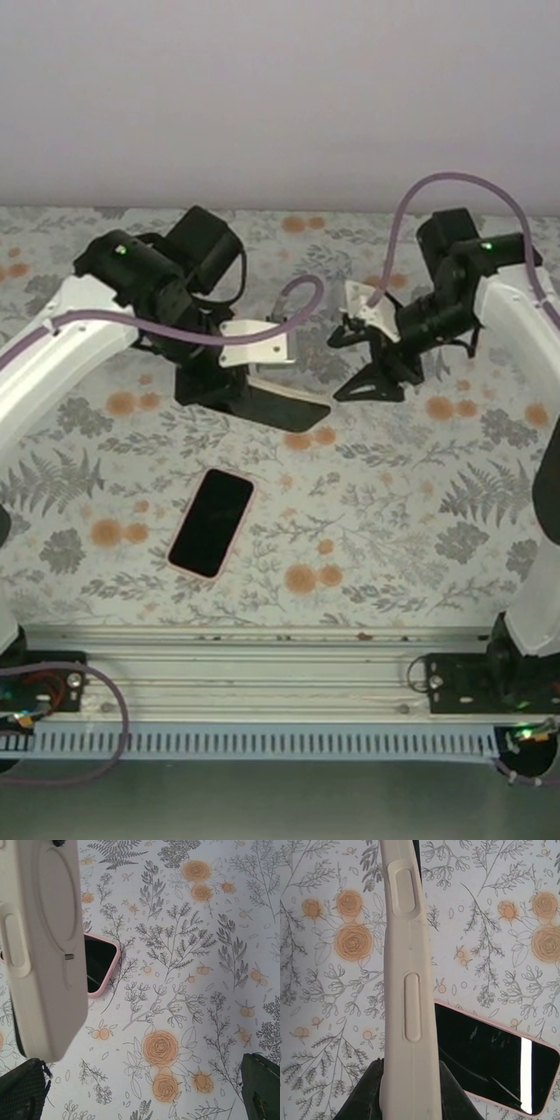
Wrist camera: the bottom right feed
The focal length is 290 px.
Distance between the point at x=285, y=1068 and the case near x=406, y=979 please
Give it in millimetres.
~269 millimetres.

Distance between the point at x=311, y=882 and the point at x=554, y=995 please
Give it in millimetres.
~278 millimetres.

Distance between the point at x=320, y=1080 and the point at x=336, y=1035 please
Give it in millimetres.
~48 millimetres.

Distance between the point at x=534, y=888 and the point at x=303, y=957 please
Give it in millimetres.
~250 millimetres.

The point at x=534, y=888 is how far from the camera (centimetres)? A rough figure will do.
~31 centimetres.

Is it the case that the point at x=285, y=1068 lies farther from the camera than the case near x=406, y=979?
Yes.

